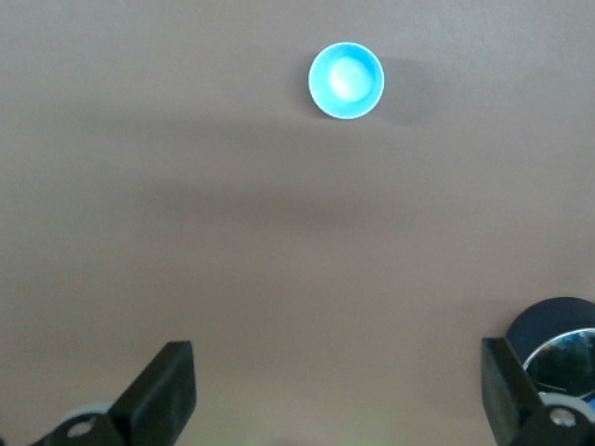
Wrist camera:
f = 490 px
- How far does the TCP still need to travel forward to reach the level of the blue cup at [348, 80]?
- 42.3 cm
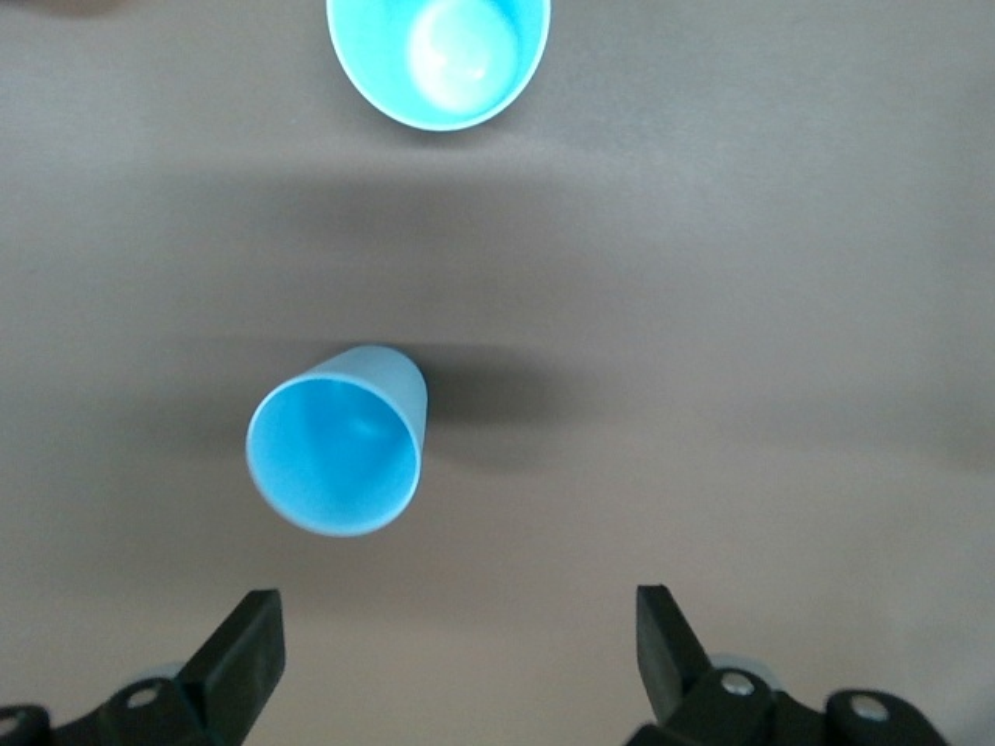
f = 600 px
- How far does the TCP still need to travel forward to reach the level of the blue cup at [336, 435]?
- 16.7 cm
